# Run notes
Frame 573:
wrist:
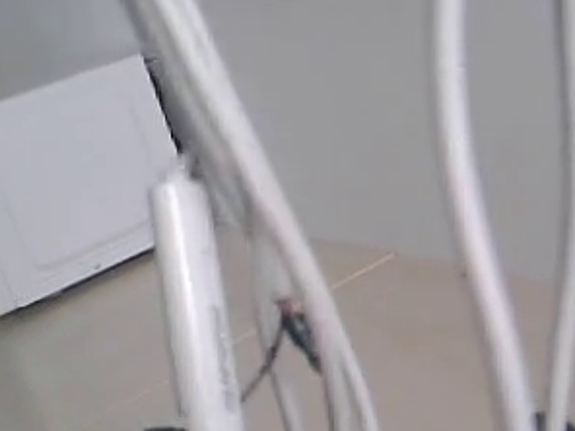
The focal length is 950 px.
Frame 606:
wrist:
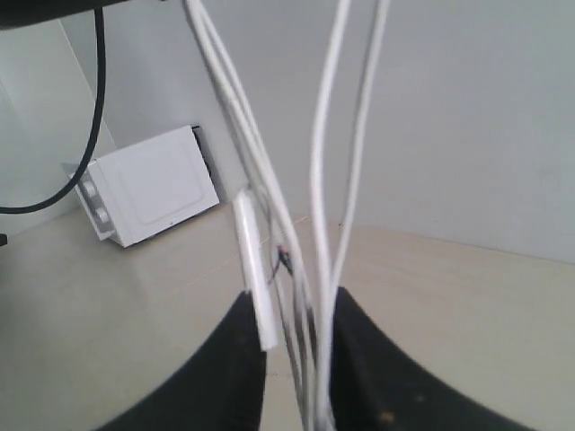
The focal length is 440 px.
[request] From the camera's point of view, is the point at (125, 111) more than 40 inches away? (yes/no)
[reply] yes
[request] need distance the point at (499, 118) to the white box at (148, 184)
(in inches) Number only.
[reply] 36.1
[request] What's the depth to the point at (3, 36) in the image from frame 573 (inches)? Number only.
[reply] 72.8
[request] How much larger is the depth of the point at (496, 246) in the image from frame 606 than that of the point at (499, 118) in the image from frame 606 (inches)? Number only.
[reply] 3.4
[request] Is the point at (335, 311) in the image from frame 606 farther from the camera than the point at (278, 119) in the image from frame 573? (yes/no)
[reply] no
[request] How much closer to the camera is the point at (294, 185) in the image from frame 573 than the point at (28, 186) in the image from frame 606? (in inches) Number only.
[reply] 24.1
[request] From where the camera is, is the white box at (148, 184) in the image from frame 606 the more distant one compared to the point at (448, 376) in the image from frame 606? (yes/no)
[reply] yes
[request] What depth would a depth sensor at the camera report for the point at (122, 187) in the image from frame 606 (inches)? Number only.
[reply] 46.0
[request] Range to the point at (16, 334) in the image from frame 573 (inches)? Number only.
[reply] 44.4
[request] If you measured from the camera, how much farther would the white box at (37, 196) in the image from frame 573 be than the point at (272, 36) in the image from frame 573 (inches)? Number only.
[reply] 7.8
